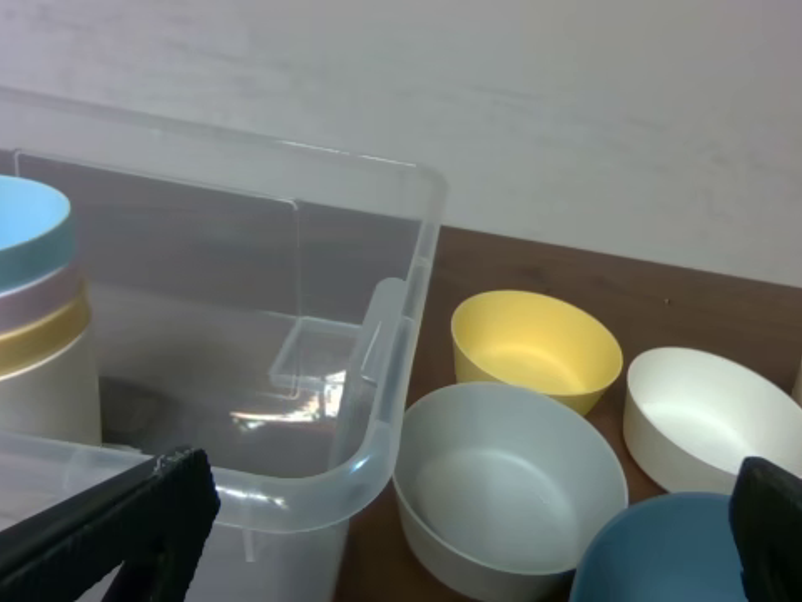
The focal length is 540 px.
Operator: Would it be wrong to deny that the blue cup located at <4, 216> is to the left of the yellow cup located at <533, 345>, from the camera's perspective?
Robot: yes
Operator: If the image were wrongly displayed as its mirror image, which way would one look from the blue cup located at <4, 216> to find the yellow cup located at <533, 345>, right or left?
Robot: left
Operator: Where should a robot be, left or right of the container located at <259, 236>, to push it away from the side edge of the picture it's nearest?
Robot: left
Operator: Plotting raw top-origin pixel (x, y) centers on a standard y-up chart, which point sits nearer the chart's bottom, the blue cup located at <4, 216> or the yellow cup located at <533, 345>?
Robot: the blue cup
